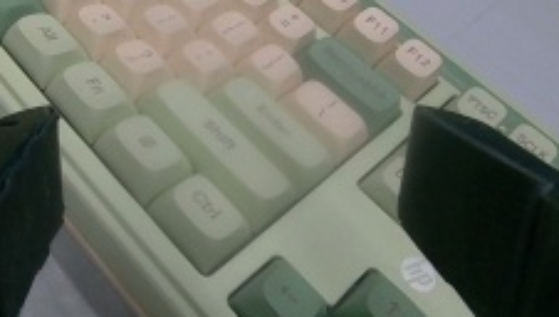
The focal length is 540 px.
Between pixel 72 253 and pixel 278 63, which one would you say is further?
pixel 278 63

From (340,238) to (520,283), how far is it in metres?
0.075

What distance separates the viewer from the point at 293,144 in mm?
159

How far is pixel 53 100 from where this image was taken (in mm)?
146

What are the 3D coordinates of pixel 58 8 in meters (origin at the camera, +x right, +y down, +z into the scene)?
(-0.070, -0.048, 0.160)

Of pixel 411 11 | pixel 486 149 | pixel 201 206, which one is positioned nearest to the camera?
pixel 486 149

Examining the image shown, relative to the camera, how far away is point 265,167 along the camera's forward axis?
151mm

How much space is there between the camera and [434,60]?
0.198 metres

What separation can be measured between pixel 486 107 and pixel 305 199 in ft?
0.250

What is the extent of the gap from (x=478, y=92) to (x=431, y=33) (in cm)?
10.8

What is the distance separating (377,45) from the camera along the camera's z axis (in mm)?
197

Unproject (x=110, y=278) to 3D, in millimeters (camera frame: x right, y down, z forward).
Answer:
(-46, 33, 143)

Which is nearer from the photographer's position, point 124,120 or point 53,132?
point 53,132

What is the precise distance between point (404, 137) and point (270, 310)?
3.30 inches

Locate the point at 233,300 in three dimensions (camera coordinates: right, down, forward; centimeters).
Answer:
(-1.2, 3.5, 13.4)

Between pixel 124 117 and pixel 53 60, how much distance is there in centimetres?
2.7

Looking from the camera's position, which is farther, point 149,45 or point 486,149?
point 149,45

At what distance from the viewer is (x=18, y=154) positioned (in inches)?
2.98

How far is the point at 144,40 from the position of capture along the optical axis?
6.64 inches

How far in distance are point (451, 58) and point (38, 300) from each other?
174mm

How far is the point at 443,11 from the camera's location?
314 mm

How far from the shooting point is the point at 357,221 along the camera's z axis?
0.160 meters

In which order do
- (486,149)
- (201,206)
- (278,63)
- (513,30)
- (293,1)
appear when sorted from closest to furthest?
(486,149), (201,206), (278,63), (293,1), (513,30)
